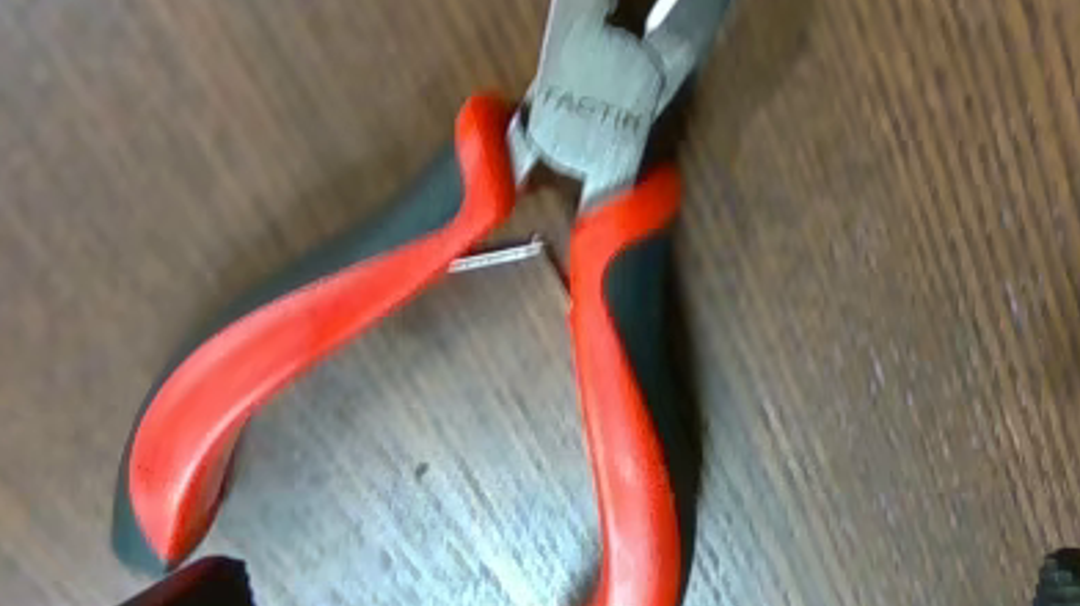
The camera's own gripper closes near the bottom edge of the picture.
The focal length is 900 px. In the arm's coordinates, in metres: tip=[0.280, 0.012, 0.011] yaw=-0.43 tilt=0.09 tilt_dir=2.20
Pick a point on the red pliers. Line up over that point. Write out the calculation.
Red pliers: pixel (613, 72)
Going straight down, the gripper lands at: (650, 530)
Error right in the image ≈ -0.004 m
Error up in the image ≈ 0.053 m
Image right, in the arm's axes = (cos(yaw), sin(yaw)) = (cos(-0.43), sin(-0.43)) = (0.909, -0.417)
Image up, in the arm's axes = (-sin(yaw), cos(yaw)) = (0.417, 0.909)
Move = error right × image right + error up × image up = -0.004 × (0.909, -0.417) + 0.053 × (0.417, 0.909) = (0.018, 0.050) m
New position = tip + move = (0.280, 0.012) + (0.018, 0.050) = (0.298, 0.062) m
Length of the move = √(0.018² + 0.050²) = 0.053 m
Lined up to begin with (within 0.02 m)? 0.053 ≥ 0.02, so no
